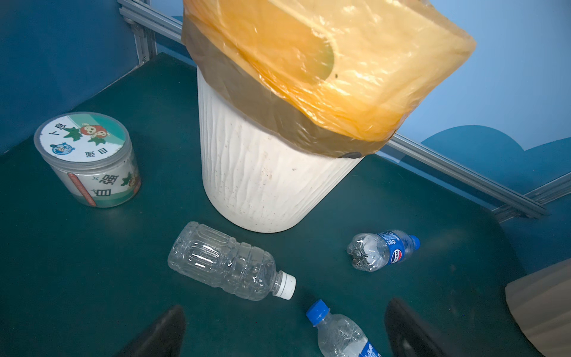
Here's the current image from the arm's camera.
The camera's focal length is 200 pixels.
<question>Swiping the jar lid toward the gripper: left or right, from the camera's view?</question>
<answer>right</answer>
<question>If a perception system reported the blue-capped bottle at pixel column 375, row 250's side relative to the gripper in the camera view without error, which side would it report, left or right?</question>
<answer>right</answer>
<question>Making a collage where they overlap and the real depth order is kept, which of the blue-capped bottle at pixel column 375, row 250 or the jar lid goes in front?</question>
<answer>the jar lid</answer>
<question>Using a camera frame where z increases straight out from the lens, is the z value of the blue-capped bottle at pixel column 375, row 250 smaller than that of the jar lid?</question>
<answer>no</answer>
<question>If the jar lid is towed to the left on screen, is it being pulled toward the white cap at pixel column 286, row 290?</question>
<answer>no</answer>
<question>Holding the gripper still, which way must the blue-capped bottle at pixel column 375, row 250 be shifted, left or right as the camera sees it, to end up at the gripper?</question>
<answer>left</answer>
